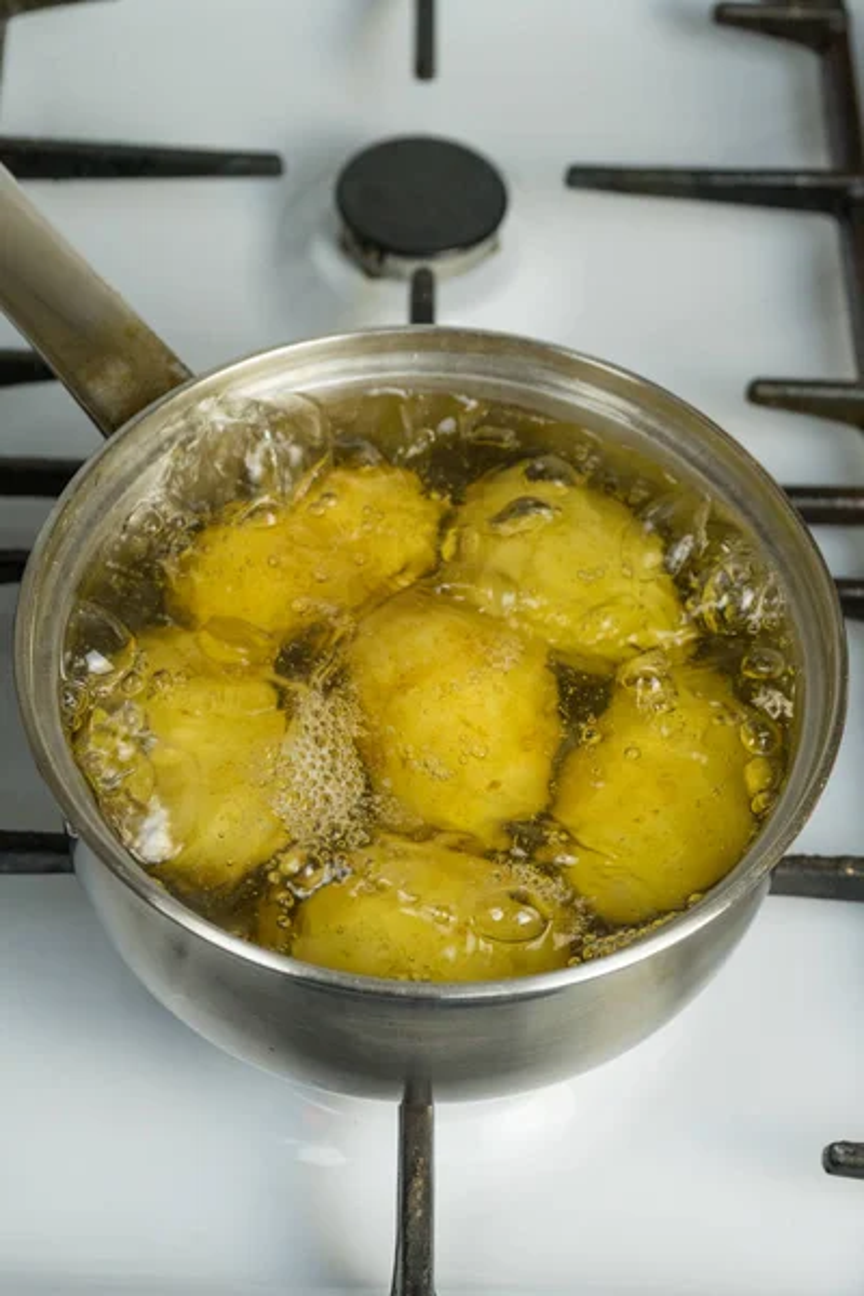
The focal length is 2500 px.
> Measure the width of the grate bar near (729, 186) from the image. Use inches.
0.4 inches.
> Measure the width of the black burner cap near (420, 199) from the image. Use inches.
2.0 inches.
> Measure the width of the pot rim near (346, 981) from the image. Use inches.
6.9 inches.
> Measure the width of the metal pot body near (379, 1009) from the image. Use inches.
7.0 inches.
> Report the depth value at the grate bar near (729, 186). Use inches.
30.5 inches.
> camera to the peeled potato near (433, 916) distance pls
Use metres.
0.564 metres.
